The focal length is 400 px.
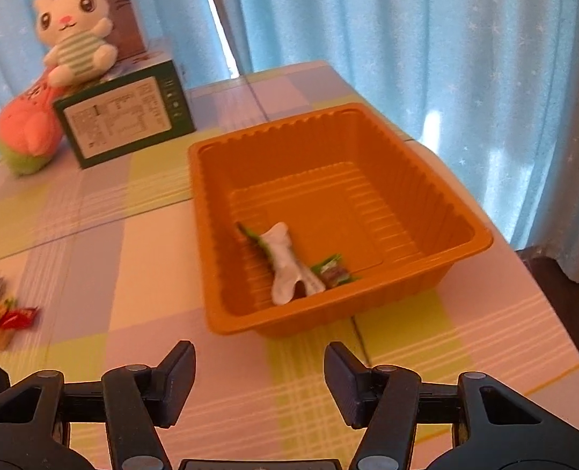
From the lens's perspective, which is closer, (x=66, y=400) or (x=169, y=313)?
(x=66, y=400)

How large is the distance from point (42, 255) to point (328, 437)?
1.342ft

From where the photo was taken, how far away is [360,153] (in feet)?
1.512

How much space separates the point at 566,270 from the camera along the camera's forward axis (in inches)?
45.40

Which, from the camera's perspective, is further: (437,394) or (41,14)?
(41,14)

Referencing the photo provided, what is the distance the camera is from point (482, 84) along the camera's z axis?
0.826 meters

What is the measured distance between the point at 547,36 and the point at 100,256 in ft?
3.103

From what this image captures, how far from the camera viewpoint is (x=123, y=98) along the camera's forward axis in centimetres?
54.6

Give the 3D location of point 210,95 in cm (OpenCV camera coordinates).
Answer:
(-14.7, -26.6, 72.4)

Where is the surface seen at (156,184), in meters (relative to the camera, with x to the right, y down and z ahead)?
(-0.175, -0.069, 0.513)

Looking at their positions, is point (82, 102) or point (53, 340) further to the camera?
point (82, 102)

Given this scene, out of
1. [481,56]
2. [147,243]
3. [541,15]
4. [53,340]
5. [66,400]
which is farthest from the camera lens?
[481,56]

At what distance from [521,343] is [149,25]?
854mm

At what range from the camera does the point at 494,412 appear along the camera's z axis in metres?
0.077

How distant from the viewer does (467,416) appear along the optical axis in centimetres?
7.0

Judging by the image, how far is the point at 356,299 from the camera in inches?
11.30

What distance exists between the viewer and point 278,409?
27.1cm

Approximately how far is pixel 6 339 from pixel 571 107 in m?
1.241

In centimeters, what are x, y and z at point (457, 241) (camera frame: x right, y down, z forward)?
(13.5, 0.4, 30.5)

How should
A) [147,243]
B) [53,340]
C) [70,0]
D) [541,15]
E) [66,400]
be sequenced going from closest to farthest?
[66,400]
[53,340]
[147,243]
[70,0]
[541,15]

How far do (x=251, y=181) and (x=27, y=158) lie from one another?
1.428ft

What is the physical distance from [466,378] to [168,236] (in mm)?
390

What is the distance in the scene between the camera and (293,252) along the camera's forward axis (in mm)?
385
